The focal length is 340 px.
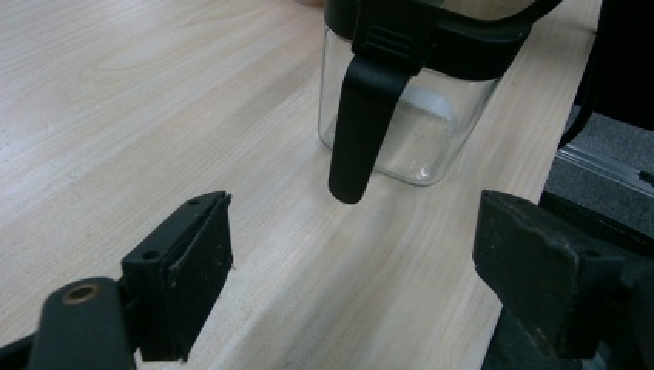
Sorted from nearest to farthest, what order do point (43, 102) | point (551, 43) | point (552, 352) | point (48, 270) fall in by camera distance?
point (552, 352)
point (48, 270)
point (43, 102)
point (551, 43)

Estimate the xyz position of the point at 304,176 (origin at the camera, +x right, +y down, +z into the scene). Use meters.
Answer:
(-0.012, -0.005, 0.172)

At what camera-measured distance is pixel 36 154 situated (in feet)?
0.547

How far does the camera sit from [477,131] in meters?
0.203

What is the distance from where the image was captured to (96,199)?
15.5cm

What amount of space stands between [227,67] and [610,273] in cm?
22.0

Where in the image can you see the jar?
(401, 116)

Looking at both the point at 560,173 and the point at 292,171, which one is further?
the point at 560,173

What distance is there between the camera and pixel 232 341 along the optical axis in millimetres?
124

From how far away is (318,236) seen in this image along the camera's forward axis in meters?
0.153

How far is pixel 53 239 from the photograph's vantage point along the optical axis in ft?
0.465

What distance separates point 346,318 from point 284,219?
5.2 cm

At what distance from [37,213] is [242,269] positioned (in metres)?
0.097

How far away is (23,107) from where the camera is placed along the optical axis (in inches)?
7.31

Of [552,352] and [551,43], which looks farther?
[551,43]

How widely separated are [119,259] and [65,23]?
0.203 m

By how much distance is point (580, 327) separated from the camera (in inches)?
2.51

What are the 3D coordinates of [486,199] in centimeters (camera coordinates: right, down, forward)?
(4.4, 0.4, 9.2)
